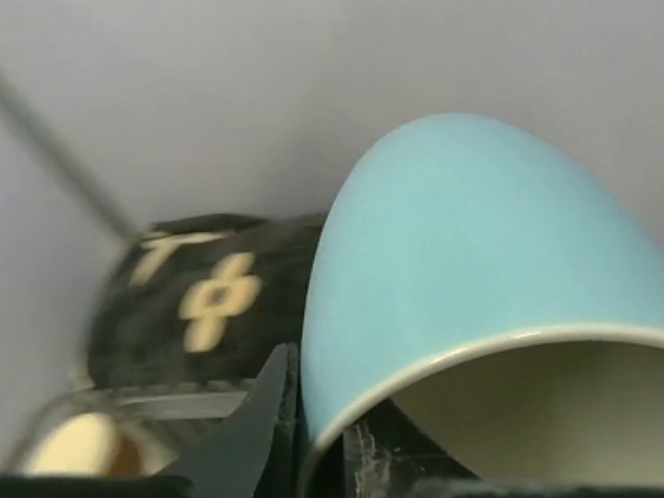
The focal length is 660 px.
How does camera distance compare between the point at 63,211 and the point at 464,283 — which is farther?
the point at 63,211

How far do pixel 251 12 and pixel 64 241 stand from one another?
49.1 centimetres

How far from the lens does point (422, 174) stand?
0.131 metres

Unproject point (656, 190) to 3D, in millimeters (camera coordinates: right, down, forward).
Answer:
(369, -66, 753)

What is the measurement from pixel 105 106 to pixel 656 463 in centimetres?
90.0

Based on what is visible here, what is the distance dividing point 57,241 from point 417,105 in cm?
59.1

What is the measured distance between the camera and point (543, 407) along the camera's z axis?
15.1cm

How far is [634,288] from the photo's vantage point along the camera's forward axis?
96 mm

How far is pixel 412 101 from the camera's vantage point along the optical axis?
0.763 meters

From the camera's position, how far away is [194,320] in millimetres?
754

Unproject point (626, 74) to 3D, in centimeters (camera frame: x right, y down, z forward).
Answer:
(29.4, -17.3, 66.6)

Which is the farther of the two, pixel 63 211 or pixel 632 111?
pixel 63 211

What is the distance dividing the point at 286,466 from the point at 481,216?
54 millimetres

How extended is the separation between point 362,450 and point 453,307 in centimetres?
2.4

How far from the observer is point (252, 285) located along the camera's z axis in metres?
0.729

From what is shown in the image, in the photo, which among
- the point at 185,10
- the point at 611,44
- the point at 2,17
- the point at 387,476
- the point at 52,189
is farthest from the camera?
the point at 52,189

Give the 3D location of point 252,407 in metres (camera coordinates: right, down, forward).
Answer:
(-0.013, 0.026, 0.106)

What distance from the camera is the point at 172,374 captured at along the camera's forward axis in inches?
29.55

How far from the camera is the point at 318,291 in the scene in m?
0.128

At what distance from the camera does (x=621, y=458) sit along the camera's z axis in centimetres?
13.5

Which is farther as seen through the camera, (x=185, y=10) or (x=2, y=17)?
(x=2, y=17)

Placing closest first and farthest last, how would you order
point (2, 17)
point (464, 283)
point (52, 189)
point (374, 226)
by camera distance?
1. point (464, 283)
2. point (374, 226)
3. point (2, 17)
4. point (52, 189)

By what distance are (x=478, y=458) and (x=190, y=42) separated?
28.79 inches
